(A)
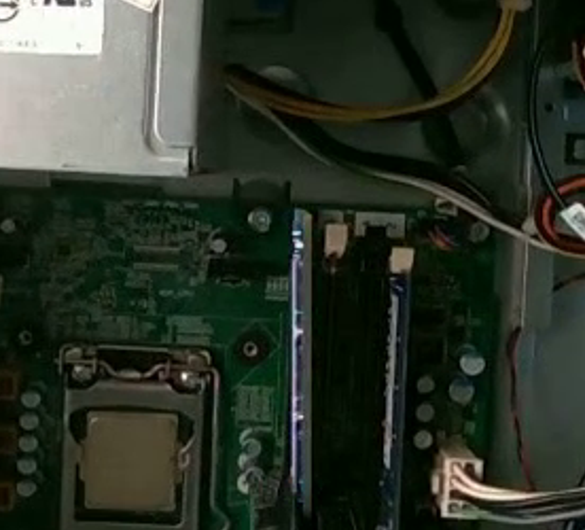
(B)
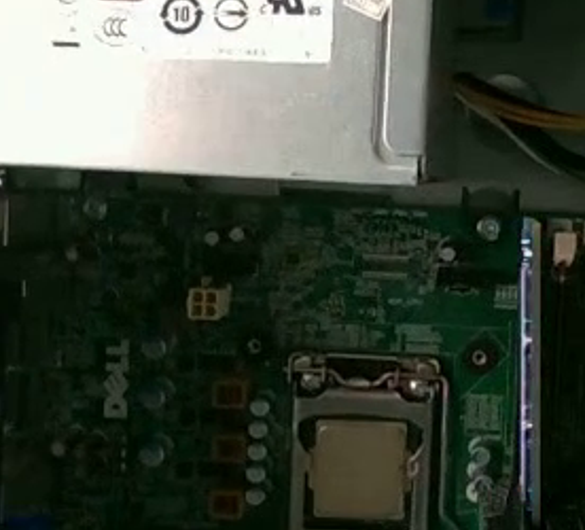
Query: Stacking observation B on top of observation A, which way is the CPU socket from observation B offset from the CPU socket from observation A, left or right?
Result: right
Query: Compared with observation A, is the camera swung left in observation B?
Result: yes
